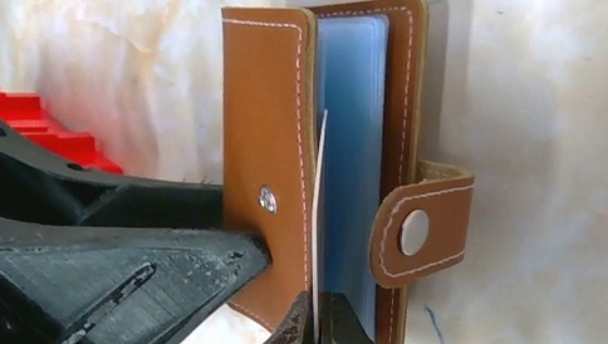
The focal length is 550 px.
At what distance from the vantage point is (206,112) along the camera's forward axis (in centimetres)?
24.5

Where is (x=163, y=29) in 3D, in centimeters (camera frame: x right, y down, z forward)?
(-6.5, -6.6, 26.6)

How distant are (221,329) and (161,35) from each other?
0.141m

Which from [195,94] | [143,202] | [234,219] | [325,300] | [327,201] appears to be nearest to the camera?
[325,300]

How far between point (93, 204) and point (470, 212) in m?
0.138

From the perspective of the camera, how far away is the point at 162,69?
0.884 feet

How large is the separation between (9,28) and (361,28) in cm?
38.0

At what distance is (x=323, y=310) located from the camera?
0.124 m

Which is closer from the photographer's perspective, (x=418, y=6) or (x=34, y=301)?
(x=418, y=6)

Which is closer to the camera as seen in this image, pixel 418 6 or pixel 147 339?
pixel 418 6

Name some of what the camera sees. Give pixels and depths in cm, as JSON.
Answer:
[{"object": "card holder", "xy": [271, 173], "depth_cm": 15.6}, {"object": "credit card", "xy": [317, 224], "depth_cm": 14.4}]

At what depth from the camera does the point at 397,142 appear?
148 millimetres

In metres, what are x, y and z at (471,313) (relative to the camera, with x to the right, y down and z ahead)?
(0.049, 0.041, 0.152)

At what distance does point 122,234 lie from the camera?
0.167 metres

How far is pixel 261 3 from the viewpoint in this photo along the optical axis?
0.211 m

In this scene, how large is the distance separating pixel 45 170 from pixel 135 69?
10.0cm

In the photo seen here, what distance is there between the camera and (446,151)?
155 mm

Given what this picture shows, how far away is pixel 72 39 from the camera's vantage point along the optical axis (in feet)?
1.134
